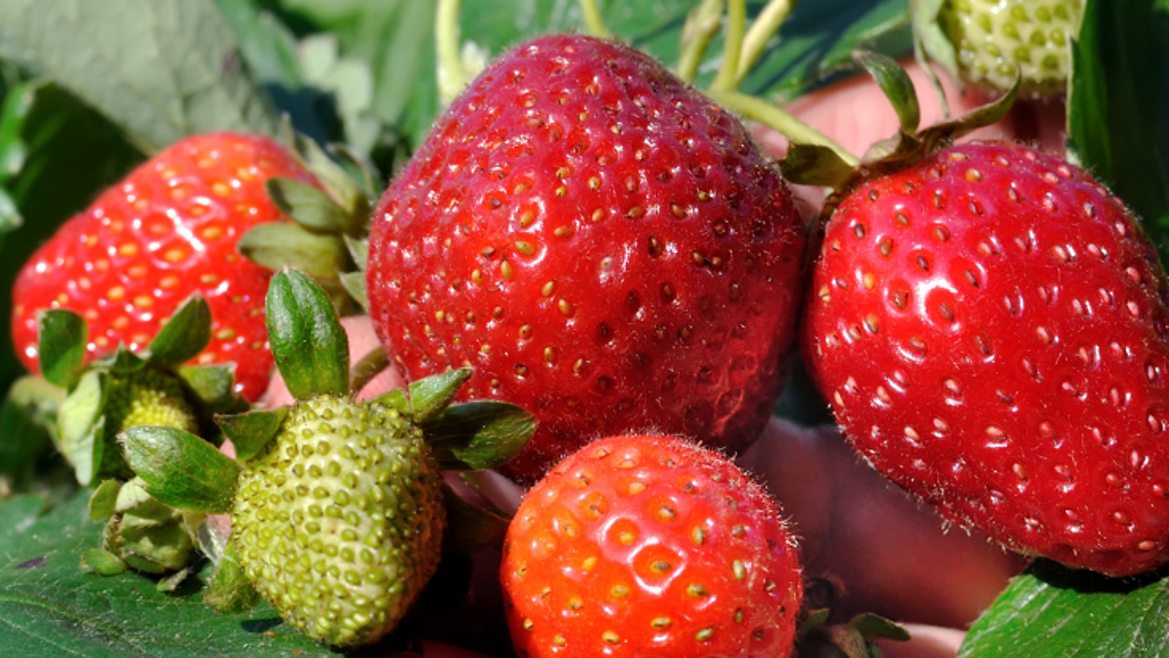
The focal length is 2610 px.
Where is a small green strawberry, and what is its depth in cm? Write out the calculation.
Position in the image: (329, 477)
Endpoints: (121, 442), (515, 453)
Apparent size = √((515 - 121)² + (453 - 442)²) = 394 px
True size ≈ 2.8 cm
Distance = focal length · true size / apparent size = 2610 · 2.8 / 394 = 18.5 cm
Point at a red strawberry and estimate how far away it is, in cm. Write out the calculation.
Position in the image: (593, 251)
Endpoints: (410, 162), (788, 352)
Apparent size = √((788 - 410)² + (352 - 162)²) = 423 px
True size ≈ 3.1 cm
Distance = focal length · true size / apparent size = 2610 · 3.1 / 423 = 19.1 cm
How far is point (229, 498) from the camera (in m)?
0.187
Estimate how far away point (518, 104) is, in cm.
19.6
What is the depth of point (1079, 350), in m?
0.190
